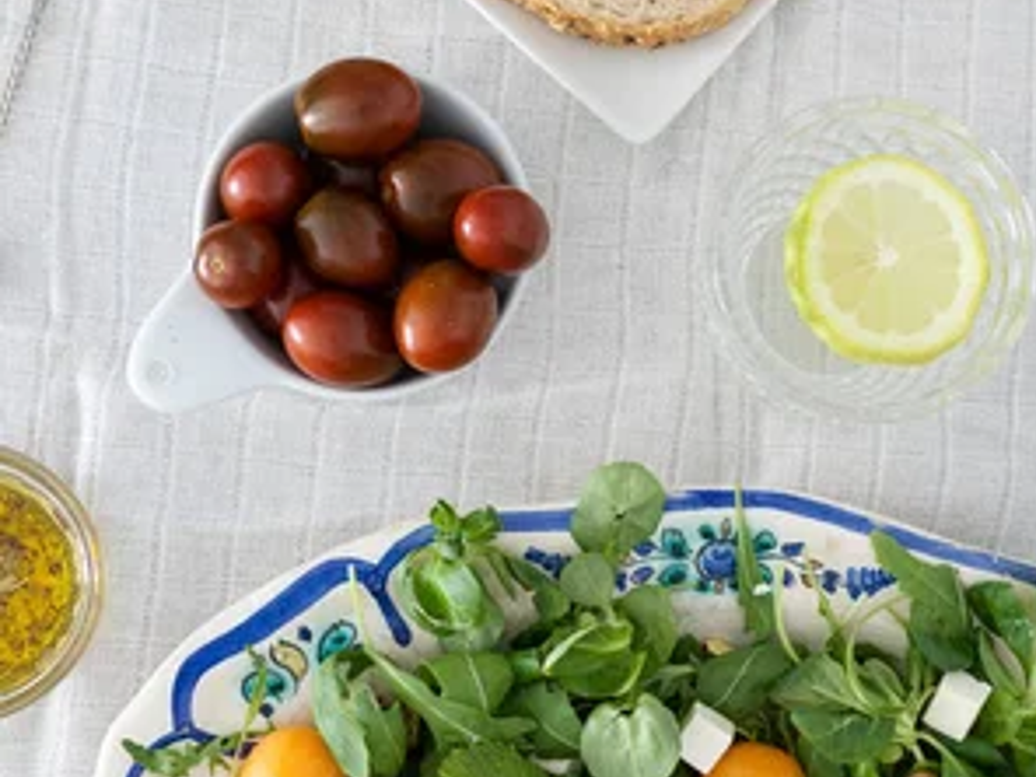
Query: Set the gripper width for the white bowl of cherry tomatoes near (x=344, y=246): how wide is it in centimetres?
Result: 9.5
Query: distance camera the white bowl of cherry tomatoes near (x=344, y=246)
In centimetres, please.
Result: 88.1
